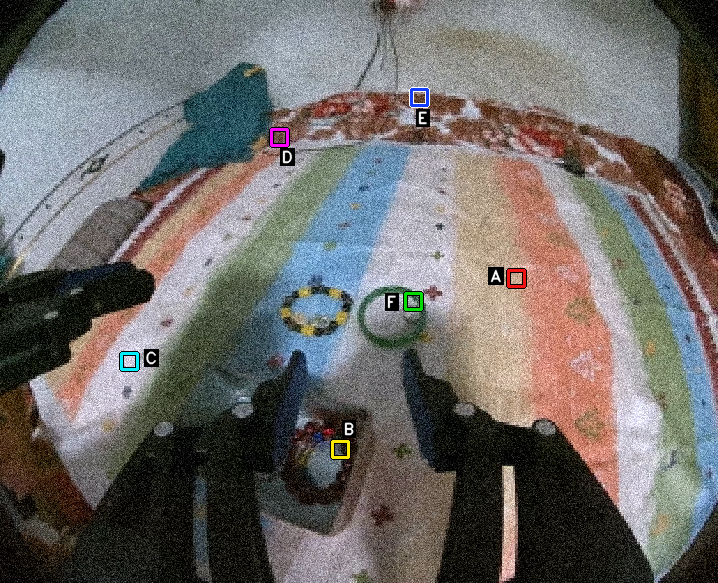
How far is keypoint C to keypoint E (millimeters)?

1001mm

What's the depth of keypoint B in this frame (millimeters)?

203mm

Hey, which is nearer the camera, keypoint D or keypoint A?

keypoint A

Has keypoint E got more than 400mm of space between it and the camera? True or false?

true

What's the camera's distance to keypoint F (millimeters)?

295mm

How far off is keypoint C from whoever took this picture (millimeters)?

270mm

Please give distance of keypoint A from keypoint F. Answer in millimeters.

134mm

